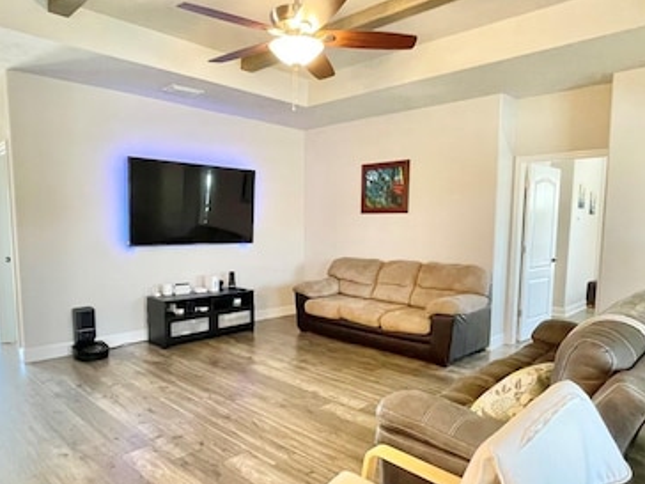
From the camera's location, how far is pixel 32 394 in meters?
3.55

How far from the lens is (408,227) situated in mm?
5696

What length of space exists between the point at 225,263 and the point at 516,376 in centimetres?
447

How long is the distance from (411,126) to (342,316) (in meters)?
2.36

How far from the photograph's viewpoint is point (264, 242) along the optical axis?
253 inches

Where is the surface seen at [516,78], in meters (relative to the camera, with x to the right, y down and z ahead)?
(1.77, -1.46, 4.37)

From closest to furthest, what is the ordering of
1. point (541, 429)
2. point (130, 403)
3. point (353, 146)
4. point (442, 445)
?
1. point (541, 429)
2. point (442, 445)
3. point (130, 403)
4. point (353, 146)

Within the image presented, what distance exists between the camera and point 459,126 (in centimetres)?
518

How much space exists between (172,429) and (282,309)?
376cm

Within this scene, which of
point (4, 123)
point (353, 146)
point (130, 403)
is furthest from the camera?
point (353, 146)

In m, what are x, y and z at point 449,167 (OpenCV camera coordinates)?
(1.41, -0.81, 5.28)

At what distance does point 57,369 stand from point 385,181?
13.3 feet

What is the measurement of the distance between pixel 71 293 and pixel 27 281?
418mm

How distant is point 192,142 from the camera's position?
5.58 metres

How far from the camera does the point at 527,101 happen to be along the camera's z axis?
5.00m

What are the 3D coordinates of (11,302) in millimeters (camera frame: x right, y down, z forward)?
(-3260, 651, 4883)

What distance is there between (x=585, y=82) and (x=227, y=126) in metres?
3.89

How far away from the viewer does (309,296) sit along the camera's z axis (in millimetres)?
5574

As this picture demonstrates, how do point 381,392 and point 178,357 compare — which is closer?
point 381,392

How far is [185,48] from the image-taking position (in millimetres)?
4427

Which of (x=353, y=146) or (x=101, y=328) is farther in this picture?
(x=353, y=146)

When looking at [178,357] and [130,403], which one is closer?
[130,403]

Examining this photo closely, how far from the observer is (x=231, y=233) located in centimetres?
593
